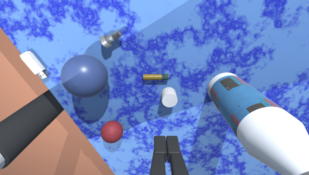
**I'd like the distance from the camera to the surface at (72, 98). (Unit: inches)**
Approx. 11.3 inches.

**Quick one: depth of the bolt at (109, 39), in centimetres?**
Approx. 22.6 centimetres.

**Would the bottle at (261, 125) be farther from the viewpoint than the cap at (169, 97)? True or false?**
False.

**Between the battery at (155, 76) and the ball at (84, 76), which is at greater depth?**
The battery.

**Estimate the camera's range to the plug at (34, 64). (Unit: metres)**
Approx. 0.250 metres.

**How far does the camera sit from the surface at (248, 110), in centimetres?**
Approx. 16.9 centimetres.

